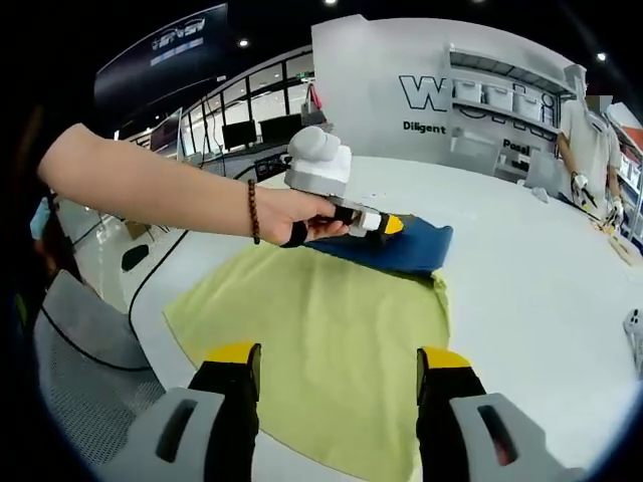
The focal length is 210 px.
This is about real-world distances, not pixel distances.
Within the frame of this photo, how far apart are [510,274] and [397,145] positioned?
2.552m

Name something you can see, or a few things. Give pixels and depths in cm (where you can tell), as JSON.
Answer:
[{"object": "cable", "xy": [94, 358]}, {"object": "blue garment", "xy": [407, 250], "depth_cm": 31.5}, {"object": "wide template cloth", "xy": [322, 311], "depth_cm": 23.9}]

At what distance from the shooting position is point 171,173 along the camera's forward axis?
0.140 meters

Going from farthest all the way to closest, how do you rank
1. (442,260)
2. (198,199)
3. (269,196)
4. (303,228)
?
1. (442,260)
2. (303,228)
3. (269,196)
4. (198,199)

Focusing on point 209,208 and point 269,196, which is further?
point 269,196

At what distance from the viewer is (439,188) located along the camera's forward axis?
0.588 meters

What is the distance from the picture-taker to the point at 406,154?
2.351 meters

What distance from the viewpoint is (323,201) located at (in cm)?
23.2

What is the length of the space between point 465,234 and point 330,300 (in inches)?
11.65

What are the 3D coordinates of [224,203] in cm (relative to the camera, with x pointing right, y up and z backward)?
(-10.3, 4.6, -17.8)

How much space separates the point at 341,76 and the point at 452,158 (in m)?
1.741

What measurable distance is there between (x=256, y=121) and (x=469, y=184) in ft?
14.328

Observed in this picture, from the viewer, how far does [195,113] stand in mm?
4097

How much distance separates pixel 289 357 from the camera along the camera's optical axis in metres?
0.191

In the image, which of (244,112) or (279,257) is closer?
(279,257)

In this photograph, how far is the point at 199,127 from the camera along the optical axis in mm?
4322

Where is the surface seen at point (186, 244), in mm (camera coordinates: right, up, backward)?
(-346, 18, -410)

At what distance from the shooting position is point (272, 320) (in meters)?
0.231
